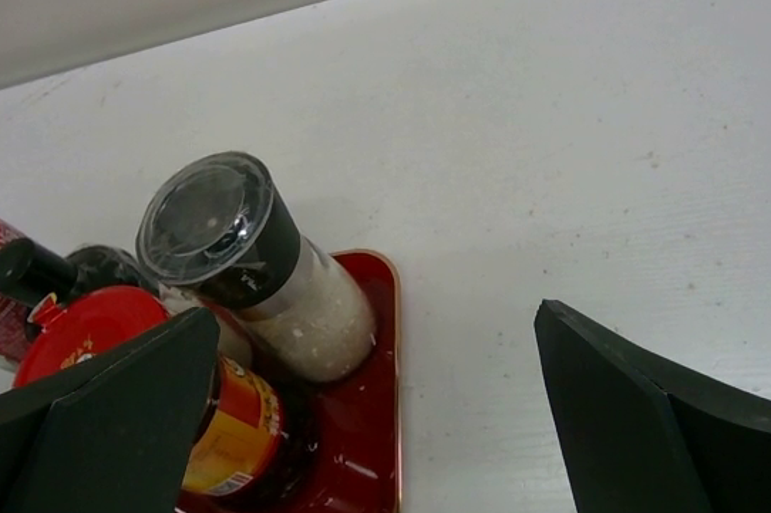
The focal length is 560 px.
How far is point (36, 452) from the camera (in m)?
0.074
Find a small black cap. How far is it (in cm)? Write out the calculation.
Pixel: (26, 273)
Endpoints: (18, 302), (45, 249)
Size in pixels = sqrt((45 - 18)^2 + (302 - 249)^2) = 59 px
Physical size: about 2.4 cm
Distance from the camera = focal length * physical size / size in pixels = 560 * 2.4 / 59 = 22.8 cm
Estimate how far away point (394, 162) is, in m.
0.386
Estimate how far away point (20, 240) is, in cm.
22.7
